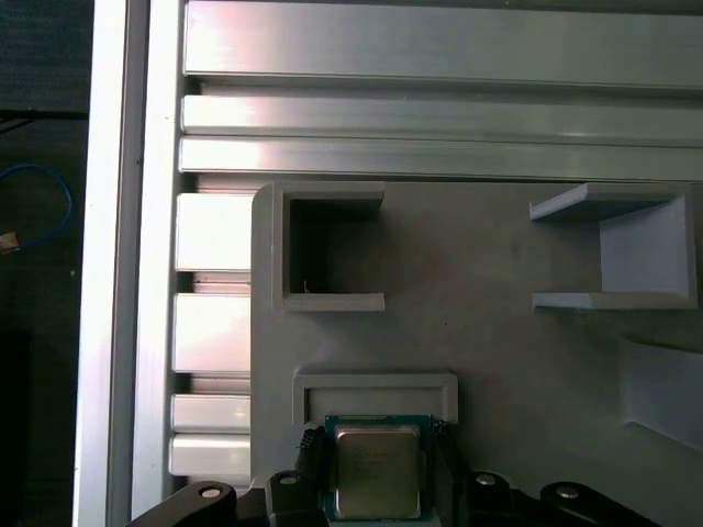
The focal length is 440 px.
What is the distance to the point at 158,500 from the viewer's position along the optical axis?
0.17 meters

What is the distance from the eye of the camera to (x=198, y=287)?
177mm

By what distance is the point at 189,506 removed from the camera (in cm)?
9.4

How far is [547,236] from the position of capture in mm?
168

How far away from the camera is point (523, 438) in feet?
0.54

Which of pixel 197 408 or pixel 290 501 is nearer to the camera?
pixel 290 501

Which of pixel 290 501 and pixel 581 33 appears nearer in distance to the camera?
pixel 290 501

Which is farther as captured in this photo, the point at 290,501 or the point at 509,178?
the point at 509,178

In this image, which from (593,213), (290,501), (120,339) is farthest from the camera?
(120,339)

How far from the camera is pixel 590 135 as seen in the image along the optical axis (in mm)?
177

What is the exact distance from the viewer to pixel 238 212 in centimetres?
17.3

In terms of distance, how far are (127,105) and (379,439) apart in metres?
0.16

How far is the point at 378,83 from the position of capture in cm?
17.8

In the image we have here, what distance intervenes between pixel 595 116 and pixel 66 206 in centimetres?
117.4

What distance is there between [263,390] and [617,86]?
188 millimetres

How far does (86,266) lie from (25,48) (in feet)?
4.11

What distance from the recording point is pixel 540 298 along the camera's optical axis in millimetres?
160

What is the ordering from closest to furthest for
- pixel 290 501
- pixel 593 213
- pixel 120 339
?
pixel 290 501, pixel 593 213, pixel 120 339

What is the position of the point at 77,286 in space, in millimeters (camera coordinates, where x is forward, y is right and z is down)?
(1027, -655, 41)

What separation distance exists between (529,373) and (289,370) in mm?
92

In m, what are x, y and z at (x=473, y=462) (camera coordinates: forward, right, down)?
(0.163, 0.046, 0.073)

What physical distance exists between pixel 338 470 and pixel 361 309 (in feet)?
0.18

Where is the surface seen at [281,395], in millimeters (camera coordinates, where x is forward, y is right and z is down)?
(163, -26, 48)
